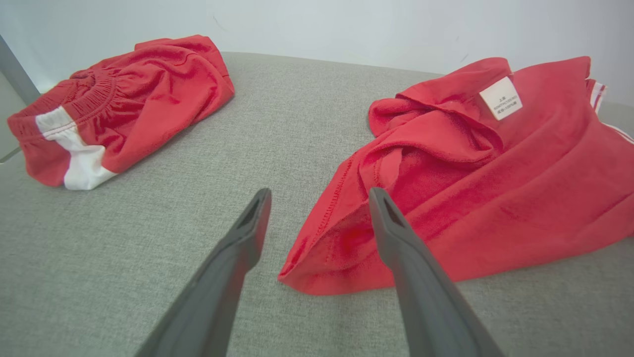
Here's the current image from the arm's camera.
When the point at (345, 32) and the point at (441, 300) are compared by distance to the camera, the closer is the point at (441, 300).
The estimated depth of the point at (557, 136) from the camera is 0.221m.
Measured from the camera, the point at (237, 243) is 0.079m away.
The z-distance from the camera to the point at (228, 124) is 0.239m.
